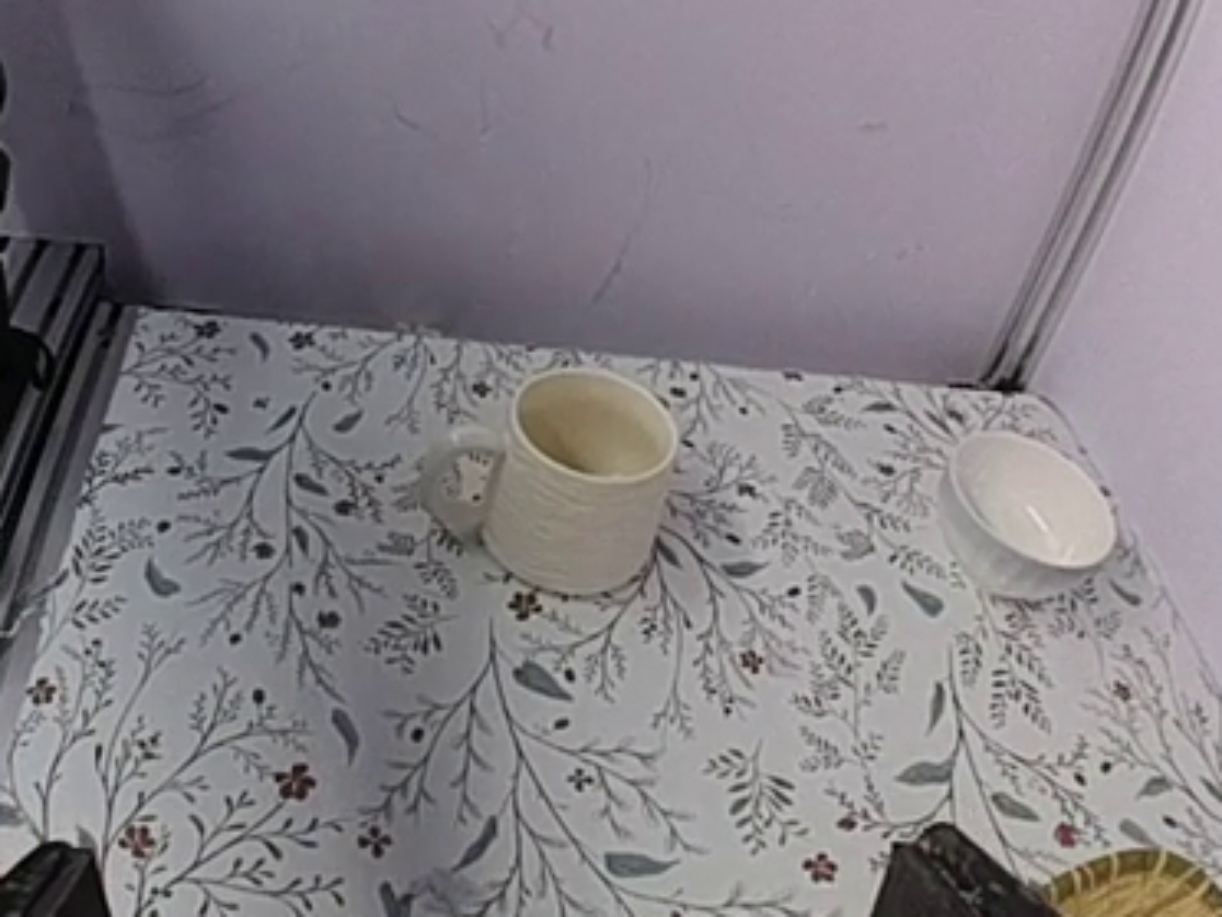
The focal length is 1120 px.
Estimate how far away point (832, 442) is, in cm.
74.0
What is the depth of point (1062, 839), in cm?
49.4
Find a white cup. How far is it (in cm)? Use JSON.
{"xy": [566, 514], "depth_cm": 56.2}
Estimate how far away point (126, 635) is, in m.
0.522
